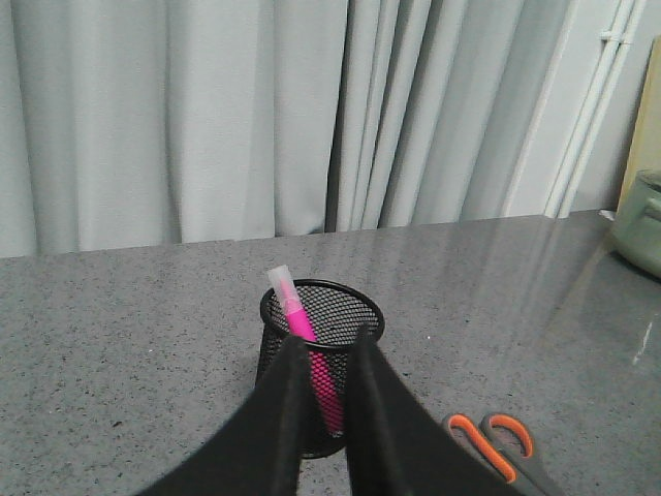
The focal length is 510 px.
<question>farther from camera: pixel column 272, row 36 or pixel column 20, row 96?
A: pixel column 20, row 96 B: pixel column 272, row 36</question>
<answer>B</answer>
<question>I want to know how far pixel column 140, row 159 is from the camera.
A: 90 cm B: 57 cm</question>
<answer>B</answer>
<question>Less than 60 cm between the lens and pixel column 16, row 342?
A: No B: Yes</question>
<answer>B</answer>
<question>Could you estimate how far pixel column 464, row 239 is from the camera?
A: 53 cm B: 83 cm C: 130 cm D: 203 cm</question>
<answer>B</answer>
<question>Work out how far pixel column 213, row 363 is from the camera's viewpoint.
A: 74 cm B: 126 cm C: 44 cm</question>
<answer>C</answer>
